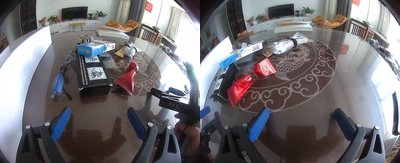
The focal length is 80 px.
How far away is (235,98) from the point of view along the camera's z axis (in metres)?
0.106

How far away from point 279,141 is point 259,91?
0.327 feet

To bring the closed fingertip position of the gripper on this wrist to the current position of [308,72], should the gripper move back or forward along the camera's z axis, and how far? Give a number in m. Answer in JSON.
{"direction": "forward", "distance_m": 0.032}

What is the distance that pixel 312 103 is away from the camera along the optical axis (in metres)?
0.124

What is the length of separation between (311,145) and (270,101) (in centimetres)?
9.7

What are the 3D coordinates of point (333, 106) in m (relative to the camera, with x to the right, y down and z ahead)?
(0.055, 0.035, 0.119)

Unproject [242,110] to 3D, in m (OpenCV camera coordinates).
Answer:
(-0.111, 0.046, 0.112)

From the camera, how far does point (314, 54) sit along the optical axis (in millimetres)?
200

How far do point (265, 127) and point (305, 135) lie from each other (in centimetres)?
6.3

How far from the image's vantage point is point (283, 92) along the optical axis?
135 mm

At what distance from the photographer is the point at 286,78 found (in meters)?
0.152

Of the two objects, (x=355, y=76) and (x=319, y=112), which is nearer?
(x=319, y=112)

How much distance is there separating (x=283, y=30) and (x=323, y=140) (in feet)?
1.522

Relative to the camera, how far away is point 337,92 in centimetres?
13.4

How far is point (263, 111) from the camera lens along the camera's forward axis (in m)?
0.096

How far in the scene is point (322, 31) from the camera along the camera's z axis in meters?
0.344

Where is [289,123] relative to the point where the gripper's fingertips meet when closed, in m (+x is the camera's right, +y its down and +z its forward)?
(-0.019, 0.019, -0.024)

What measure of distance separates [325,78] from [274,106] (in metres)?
0.111

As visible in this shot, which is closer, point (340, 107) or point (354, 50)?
point (340, 107)

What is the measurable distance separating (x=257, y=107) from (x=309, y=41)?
0.236 metres

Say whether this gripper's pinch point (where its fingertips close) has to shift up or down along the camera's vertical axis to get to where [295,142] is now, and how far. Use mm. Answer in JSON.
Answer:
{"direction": "down", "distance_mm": 44}

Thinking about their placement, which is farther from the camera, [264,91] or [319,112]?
[264,91]

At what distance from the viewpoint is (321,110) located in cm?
11.6

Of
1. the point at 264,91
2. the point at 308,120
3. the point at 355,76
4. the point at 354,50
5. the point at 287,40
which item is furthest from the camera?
the point at 354,50

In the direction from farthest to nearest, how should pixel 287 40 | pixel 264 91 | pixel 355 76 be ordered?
pixel 287 40 → pixel 355 76 → pixel 264 91

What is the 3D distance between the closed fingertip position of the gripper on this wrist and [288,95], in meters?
0.031

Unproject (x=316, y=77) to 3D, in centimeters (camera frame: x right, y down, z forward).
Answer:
(3.1, -1.6, 15.3)
